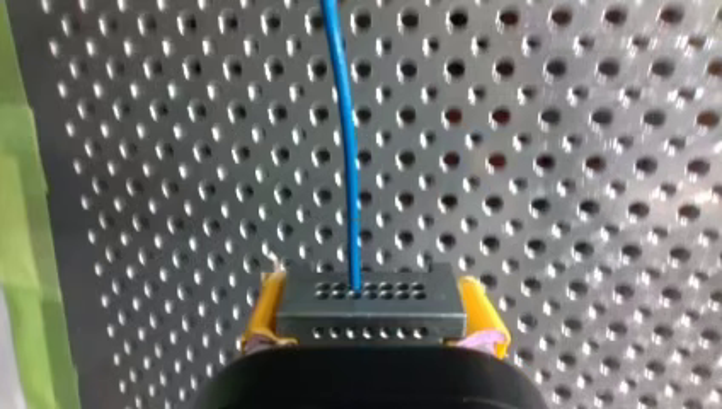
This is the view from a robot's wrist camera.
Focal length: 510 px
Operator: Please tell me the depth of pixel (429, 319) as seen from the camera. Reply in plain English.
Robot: Maybe 107 millimeters.
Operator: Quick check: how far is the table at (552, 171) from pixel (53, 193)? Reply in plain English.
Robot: I get 255 millimeters.
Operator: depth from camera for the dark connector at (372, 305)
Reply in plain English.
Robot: Roughly 110 millimeters from the viewpoint.
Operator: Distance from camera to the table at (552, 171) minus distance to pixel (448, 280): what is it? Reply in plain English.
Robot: It's 106 millimeters farther away.
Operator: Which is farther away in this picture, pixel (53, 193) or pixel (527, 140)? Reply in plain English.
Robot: Pixel (53, 193) is the more distant one.
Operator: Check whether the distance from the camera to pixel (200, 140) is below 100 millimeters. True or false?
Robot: False.
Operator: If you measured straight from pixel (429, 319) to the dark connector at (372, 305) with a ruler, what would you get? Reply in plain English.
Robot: The distance is about 13 millimeters.
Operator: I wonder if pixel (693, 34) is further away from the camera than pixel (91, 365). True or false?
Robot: False.
